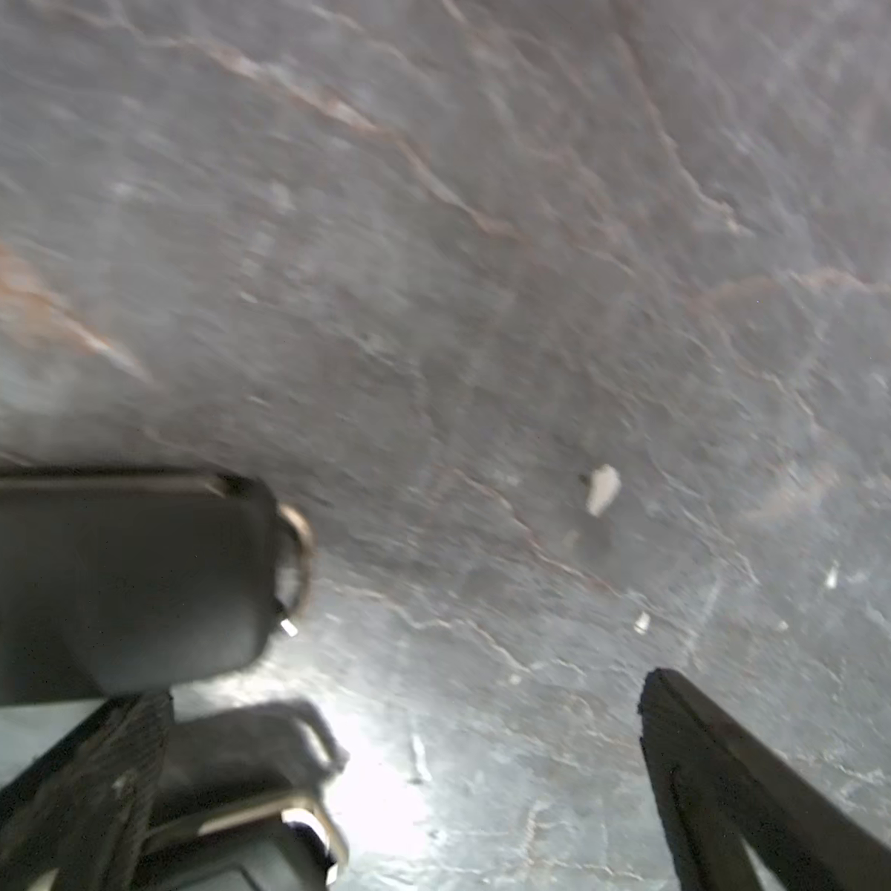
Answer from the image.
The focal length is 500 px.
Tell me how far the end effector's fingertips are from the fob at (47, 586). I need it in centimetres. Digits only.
6.4

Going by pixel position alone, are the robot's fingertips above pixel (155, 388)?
no

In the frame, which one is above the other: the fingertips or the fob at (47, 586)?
the fob at (47, 586)

